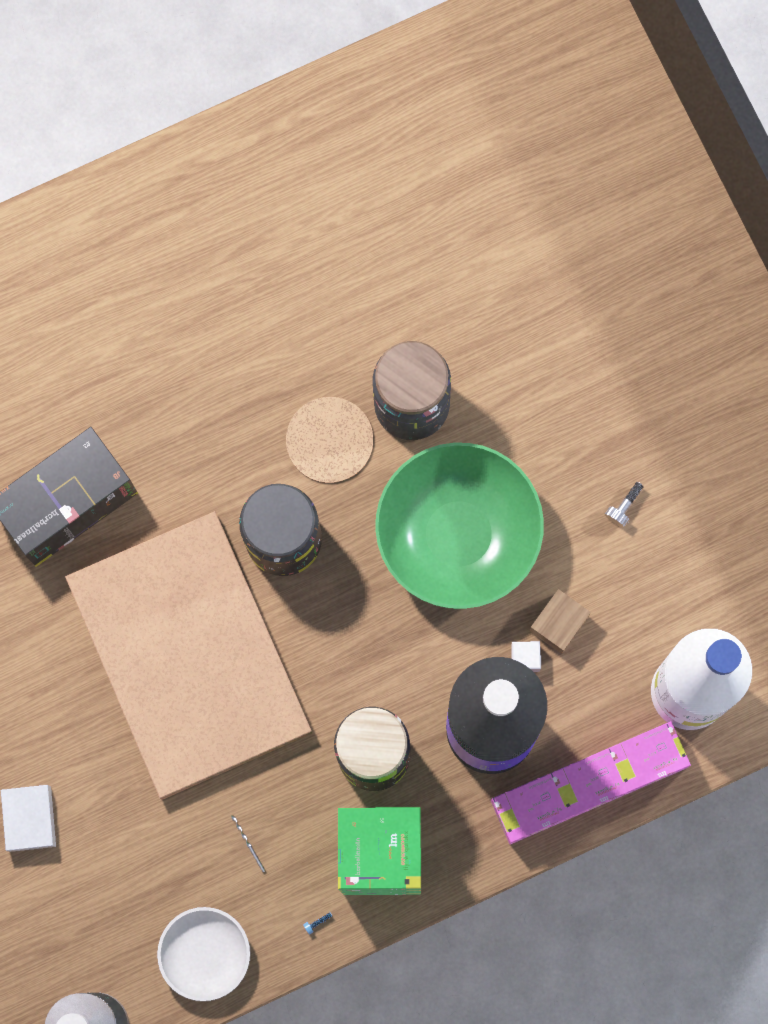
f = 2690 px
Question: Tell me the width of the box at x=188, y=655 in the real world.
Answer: Around 0.16m across.

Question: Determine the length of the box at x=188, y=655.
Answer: I make the box at x=188, y=655 about 0.24m.

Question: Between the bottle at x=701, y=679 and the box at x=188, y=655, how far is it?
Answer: Best guess: 0.52m.

